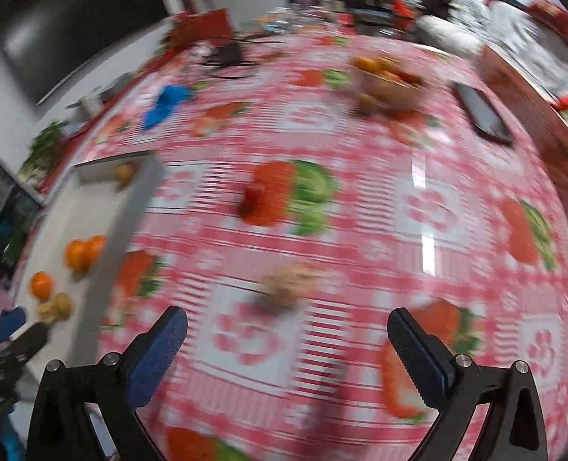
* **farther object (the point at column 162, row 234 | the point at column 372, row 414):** the point at column 162, row 234
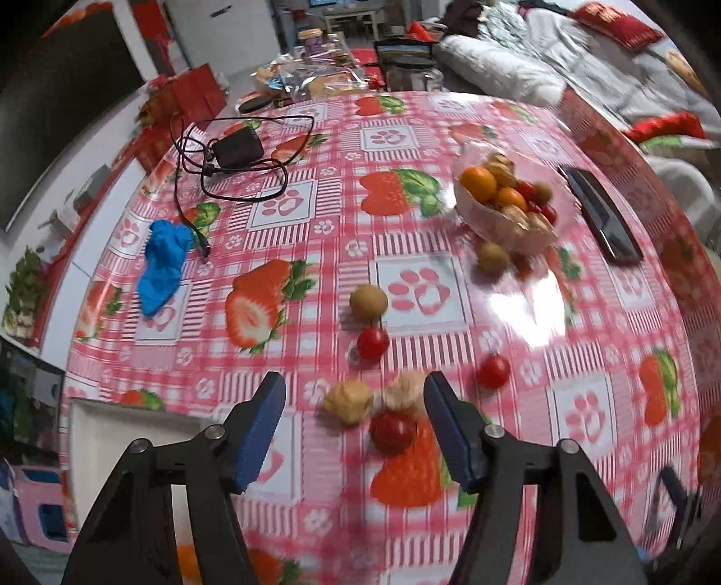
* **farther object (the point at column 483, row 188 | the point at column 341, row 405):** the point at column 483, row 188
